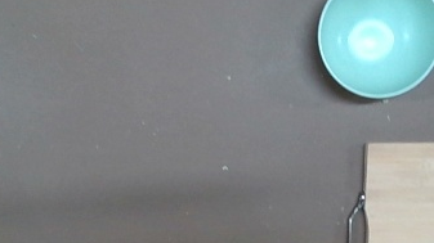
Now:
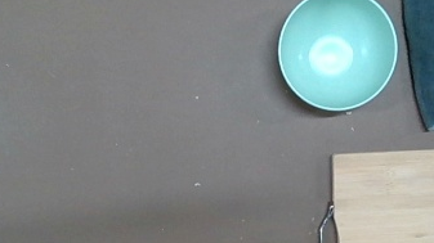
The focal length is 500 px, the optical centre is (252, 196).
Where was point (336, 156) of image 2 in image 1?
[370, 145]
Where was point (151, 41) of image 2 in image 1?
[184, 17]
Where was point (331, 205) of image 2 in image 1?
[362, 195]
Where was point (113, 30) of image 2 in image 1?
[146, 4]
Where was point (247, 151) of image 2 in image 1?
[279, 135]
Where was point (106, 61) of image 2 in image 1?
[136, 36]
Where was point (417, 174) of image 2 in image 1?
out of view
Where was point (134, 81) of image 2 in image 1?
[165, 58]
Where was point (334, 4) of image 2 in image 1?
out of view
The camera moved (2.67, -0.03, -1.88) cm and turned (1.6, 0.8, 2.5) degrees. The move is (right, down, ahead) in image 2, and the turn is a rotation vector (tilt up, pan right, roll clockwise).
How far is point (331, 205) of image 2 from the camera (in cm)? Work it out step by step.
Match in image 1: (362, 195)
Lens distortion: small
With the camera's turn undone = (362, 195) rotated by (-1.6, -0.8, -2.5) degrees = (355, 204)
Shift in x = 355 − 331 = 24 px
Pixels from centre = 355 − 252 = 103 px
Depth = (focal length × move right − pixels from centre × move ahead) ÷ shift = (500 × 2.67 − 103 × (-1.88)) ÷ 24 = (1335 − (-193.64)) ÷ 24 = 1528.64 ÷ 24 = 63.7 cm
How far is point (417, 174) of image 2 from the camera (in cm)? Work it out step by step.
Match in image 1: out of view, so can't triangulate
Depth by eye ≈ 61.9 cm
